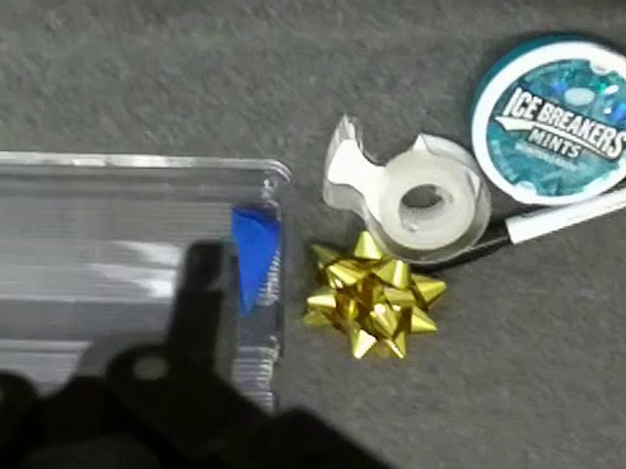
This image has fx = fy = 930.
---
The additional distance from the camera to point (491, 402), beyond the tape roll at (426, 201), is 0.077 m.
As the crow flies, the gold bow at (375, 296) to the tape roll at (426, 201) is 0.056 m.
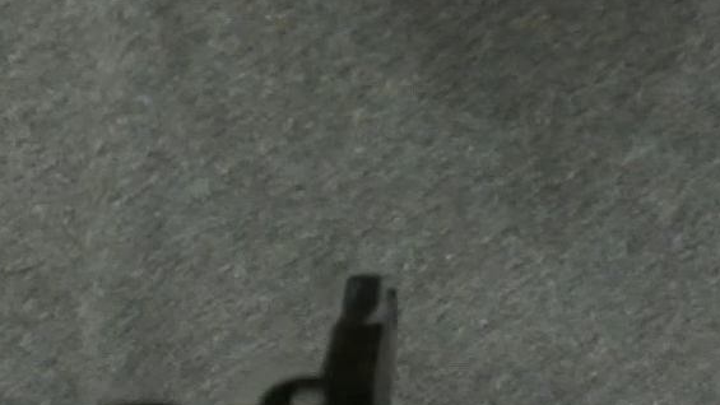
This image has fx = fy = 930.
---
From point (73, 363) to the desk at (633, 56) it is 0.195 m.
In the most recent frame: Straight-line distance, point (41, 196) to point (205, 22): 0.072 m.
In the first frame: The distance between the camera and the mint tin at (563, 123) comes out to 0.406 m.
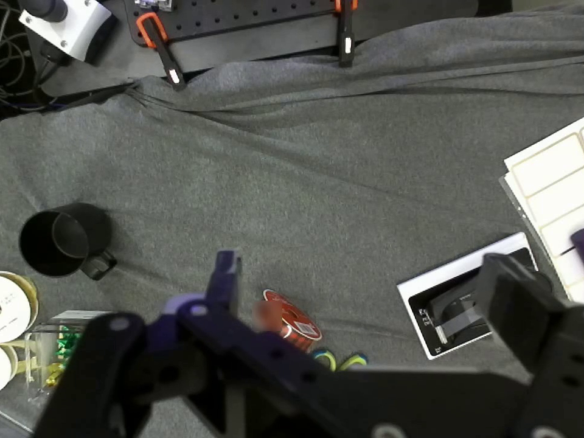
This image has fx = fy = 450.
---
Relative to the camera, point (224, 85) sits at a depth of 0.605 m.
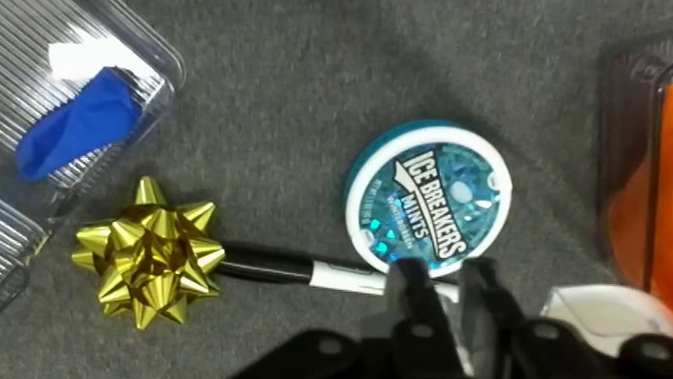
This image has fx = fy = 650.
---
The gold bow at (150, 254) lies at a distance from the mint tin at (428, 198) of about 0.129 m.
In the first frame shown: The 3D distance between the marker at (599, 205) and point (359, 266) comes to 0.118 m.
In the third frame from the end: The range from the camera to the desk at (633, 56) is 0.272 m.
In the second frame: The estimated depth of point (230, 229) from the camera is 0.290 m.
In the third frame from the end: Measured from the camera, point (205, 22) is 0.281 m away.
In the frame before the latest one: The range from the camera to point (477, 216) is 0.652 m.
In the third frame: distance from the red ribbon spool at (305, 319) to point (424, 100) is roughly 0.348 m
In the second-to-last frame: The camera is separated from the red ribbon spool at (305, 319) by 0.628 m.
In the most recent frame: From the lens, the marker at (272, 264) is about 0.315 m away.
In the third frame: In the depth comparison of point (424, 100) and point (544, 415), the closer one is point (544, 415).
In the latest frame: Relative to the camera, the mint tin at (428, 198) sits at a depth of 0.299 m.
